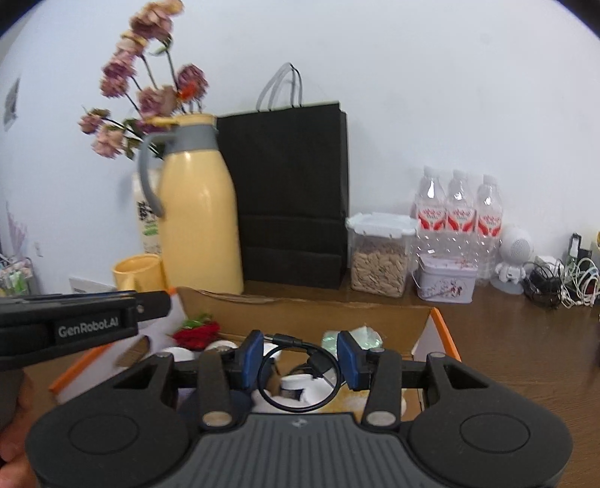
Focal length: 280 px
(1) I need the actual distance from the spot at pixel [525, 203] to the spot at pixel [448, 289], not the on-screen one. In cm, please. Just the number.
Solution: 29.5
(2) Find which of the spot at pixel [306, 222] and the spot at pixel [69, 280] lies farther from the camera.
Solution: spot at pixel [69, 280]
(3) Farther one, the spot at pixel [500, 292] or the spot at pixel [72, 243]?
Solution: spot at pixel [72, 243]
